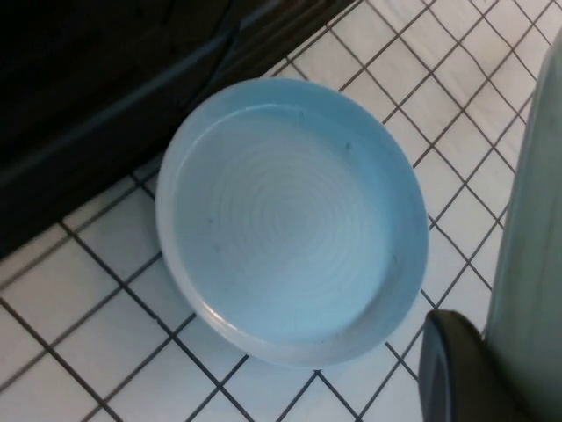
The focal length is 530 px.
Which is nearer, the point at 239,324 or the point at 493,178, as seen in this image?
the point at 239,324

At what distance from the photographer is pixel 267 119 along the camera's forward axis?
0.407 m

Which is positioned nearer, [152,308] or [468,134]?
[152,308]

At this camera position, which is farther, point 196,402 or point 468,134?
point 468,134

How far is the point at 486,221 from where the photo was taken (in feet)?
1.654

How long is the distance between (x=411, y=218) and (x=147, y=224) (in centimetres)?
20.2

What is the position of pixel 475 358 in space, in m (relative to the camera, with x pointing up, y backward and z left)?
(-0.024, -0.091, -0.033)

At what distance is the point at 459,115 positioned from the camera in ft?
1.740

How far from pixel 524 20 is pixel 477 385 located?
0.643m

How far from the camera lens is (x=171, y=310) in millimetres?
354

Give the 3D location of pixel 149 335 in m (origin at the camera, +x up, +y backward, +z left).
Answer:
(-0.076, -0.341, 0.085)

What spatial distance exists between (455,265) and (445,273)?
0.050ft

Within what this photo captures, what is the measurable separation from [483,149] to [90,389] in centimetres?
41.2

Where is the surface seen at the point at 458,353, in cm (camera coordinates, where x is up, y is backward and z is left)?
(-2.4, -9.3, -3.0)

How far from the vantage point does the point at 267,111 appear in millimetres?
408

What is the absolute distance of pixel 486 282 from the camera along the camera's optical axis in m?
0.482

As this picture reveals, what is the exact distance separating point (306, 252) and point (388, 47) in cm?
23.9

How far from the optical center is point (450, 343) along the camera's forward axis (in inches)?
3.80

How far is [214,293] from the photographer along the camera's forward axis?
35.4cm

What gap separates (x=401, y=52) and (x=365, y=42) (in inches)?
1.60

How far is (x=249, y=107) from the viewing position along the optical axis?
40.1 cm
